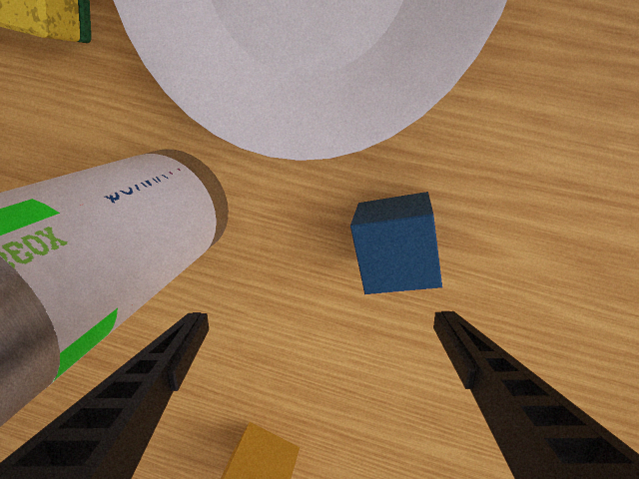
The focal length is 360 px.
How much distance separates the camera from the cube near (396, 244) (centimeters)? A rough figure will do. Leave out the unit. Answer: 15
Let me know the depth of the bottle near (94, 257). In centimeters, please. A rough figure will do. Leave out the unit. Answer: 11
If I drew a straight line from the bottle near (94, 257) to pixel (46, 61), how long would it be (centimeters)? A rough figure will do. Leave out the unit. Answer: 14
